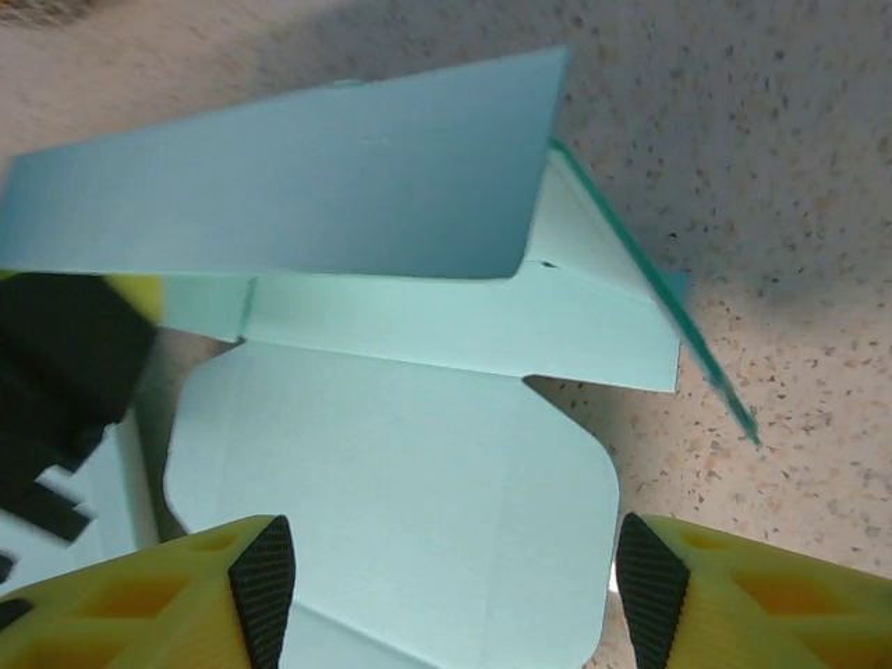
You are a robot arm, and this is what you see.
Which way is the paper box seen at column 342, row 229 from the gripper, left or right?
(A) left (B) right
A

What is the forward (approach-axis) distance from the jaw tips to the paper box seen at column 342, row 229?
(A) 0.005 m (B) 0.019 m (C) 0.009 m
B

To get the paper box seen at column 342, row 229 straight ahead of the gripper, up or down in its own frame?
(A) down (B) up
B

